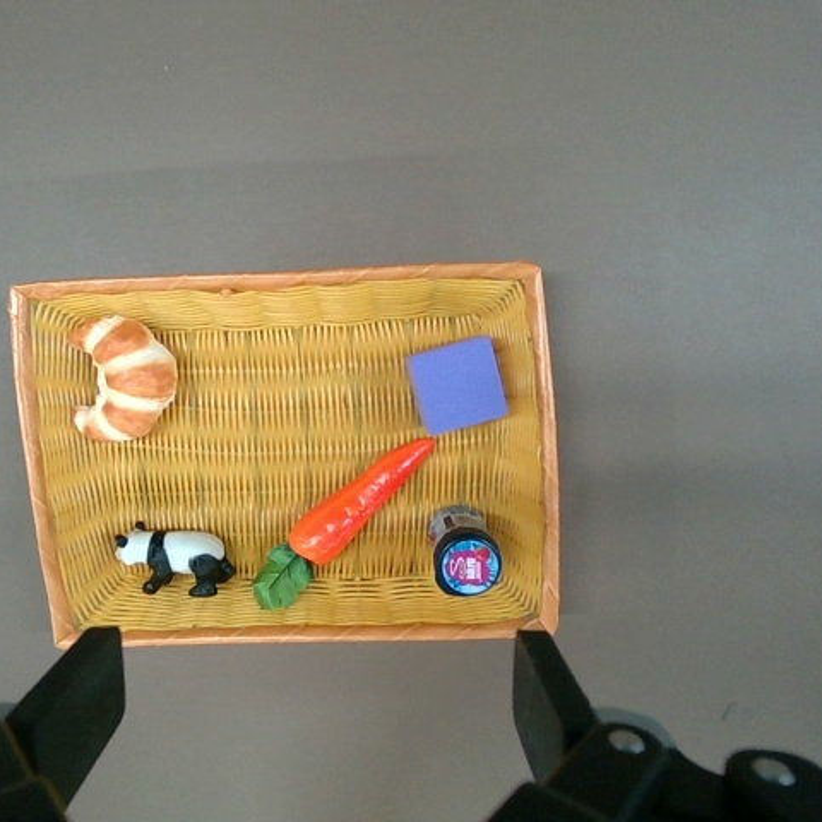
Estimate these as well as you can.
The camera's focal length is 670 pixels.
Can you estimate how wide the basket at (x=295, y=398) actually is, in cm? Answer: 28 cm
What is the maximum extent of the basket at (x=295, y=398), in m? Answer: 0.40 m
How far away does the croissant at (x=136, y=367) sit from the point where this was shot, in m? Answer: 0.50 m
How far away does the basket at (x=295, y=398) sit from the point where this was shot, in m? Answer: 0.55 m
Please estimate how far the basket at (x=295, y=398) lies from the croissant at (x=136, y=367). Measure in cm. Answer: 13 cm
